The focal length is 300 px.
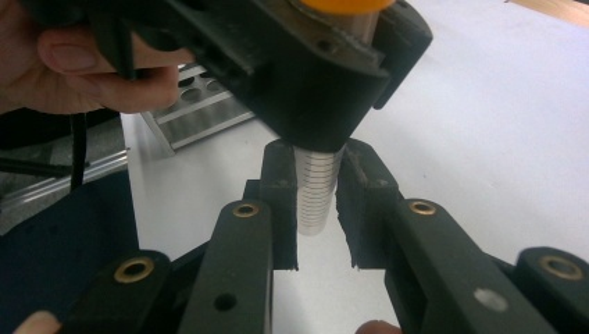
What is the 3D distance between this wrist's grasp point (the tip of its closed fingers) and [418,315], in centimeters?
5.8

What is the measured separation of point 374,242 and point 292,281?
12.2 cm

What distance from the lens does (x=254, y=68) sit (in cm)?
6.0

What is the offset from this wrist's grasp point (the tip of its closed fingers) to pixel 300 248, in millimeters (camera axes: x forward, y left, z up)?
(89, 4, -48)

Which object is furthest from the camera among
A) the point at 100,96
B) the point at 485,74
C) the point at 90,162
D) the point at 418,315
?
the point at 90,162

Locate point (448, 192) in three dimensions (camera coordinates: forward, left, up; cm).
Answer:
(21.7, -11.1, -1.9)

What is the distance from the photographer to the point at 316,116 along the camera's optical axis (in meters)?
0.064

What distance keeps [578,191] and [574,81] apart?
13.7 cm

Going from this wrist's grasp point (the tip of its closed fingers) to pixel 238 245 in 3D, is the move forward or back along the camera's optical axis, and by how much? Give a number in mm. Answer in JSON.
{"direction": "back", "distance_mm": 52}

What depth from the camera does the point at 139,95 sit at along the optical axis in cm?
13.5

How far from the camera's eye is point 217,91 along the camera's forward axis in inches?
10.26

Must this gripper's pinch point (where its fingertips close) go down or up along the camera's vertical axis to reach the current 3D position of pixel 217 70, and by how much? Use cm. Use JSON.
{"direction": "up", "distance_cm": 2.7}

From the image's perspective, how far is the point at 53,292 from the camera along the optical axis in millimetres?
233

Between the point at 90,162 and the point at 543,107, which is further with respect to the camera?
the point at 90,162

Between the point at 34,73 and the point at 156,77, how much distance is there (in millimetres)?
56

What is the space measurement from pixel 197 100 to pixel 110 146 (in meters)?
1.210

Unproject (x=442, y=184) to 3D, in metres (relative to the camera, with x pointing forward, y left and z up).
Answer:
(0.222, -0.109, -0.013)

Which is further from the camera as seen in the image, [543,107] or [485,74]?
[485,74]

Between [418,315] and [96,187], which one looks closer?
[418,315]

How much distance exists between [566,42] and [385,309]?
351 millimetres

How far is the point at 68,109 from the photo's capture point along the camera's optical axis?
0.160 m

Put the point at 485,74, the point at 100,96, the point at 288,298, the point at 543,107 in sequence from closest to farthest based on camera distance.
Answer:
the point at 100,96
the point at 288,298
the point at 543,107
the point at 485,74

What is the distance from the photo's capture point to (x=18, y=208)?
1147 millimetres

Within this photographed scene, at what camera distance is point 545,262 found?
0.058 metres

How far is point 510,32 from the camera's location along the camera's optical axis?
343mm

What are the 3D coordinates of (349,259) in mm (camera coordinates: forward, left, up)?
(193, -35, -59)

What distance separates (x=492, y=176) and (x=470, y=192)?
25 mm
